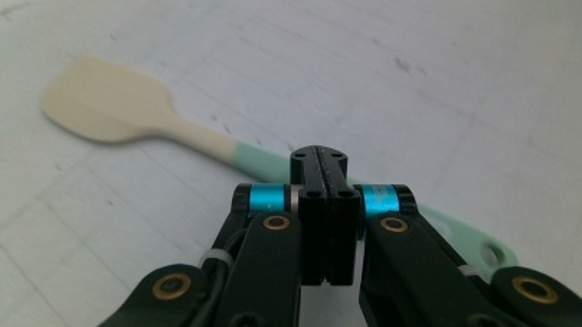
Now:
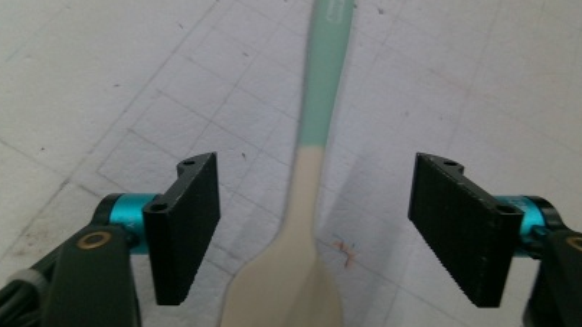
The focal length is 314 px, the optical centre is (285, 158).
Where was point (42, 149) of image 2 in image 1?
out of view
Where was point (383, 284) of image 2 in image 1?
out of view
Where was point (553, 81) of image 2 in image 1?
[541, 257]
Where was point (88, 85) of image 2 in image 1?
out of view
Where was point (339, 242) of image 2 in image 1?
out of view
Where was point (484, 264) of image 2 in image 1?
on the gripper
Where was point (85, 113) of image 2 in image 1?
out of view
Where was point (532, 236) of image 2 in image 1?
on the gripper
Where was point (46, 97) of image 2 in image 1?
out of view
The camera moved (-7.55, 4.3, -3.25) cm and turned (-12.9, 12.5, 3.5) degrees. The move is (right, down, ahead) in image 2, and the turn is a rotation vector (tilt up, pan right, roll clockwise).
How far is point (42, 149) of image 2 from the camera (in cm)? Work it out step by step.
Same point in image 1: out of view, so can't triangulate
Estimated depth ≈ 11.4 cm
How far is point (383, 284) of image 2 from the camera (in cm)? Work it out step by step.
Same point in image 1: out of view, so can't triangulate
Estimated depth ≈ 11.7 cm
